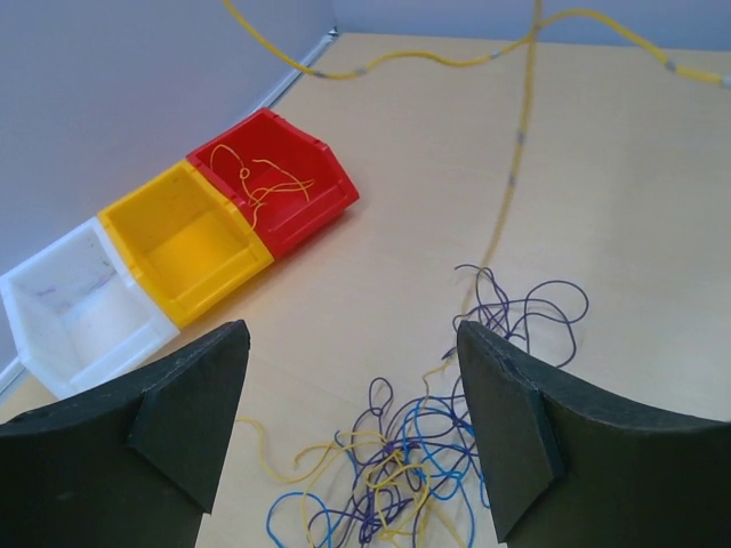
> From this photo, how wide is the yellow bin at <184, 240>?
12.0 centimetres
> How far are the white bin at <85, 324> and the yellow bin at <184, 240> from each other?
15.0 centimetres
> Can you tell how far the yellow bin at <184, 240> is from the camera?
56.8 centimetres
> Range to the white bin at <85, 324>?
52.0 centimetres
